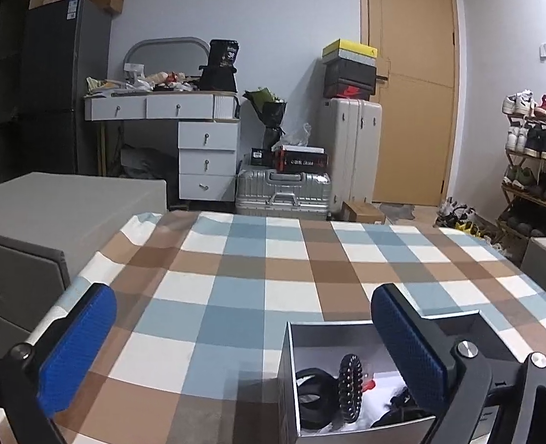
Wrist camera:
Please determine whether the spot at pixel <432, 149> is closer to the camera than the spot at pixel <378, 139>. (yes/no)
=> No.
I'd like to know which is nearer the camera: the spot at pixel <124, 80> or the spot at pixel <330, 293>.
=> spot at pixel <330, 293>
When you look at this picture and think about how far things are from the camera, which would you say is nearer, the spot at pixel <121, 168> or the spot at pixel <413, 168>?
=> spot at pixel <121, 168>
